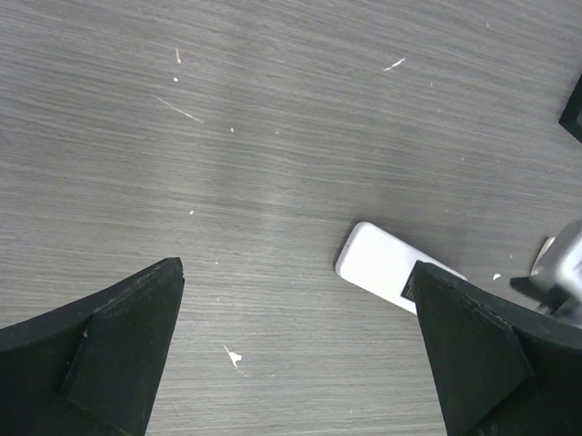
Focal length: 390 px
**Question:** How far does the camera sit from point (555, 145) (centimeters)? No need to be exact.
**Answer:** 41

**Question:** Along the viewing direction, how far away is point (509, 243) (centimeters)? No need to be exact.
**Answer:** 41

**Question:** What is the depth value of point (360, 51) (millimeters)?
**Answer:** 341

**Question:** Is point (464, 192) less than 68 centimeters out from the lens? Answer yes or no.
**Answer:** Yes.

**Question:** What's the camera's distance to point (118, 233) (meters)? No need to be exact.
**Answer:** 0.30

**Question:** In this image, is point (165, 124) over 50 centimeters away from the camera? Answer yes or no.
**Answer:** No.

